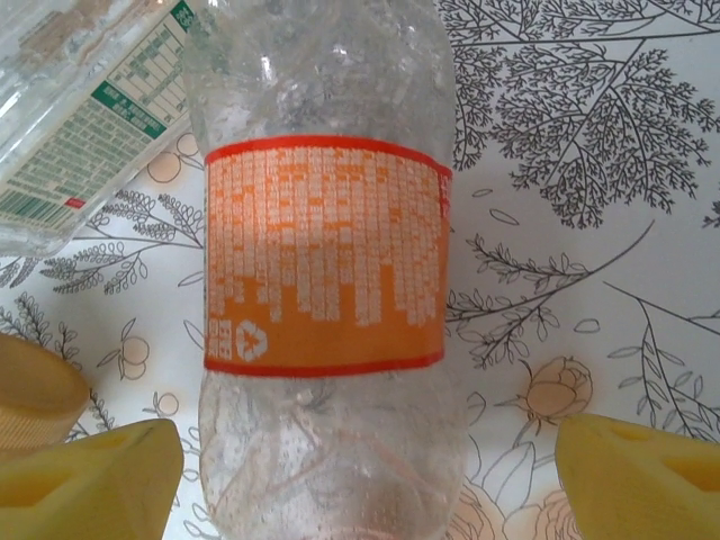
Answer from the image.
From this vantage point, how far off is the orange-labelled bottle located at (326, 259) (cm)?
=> About 7.4 cm.
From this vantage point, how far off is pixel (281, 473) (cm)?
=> About 7.5 cm.
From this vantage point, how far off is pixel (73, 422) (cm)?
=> About 12.0 cm.
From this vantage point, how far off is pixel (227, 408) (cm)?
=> About 7.9 cm.
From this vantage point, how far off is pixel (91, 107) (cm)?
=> About 10.1 cm.
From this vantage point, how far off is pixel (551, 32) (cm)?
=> About 13.2 cm.
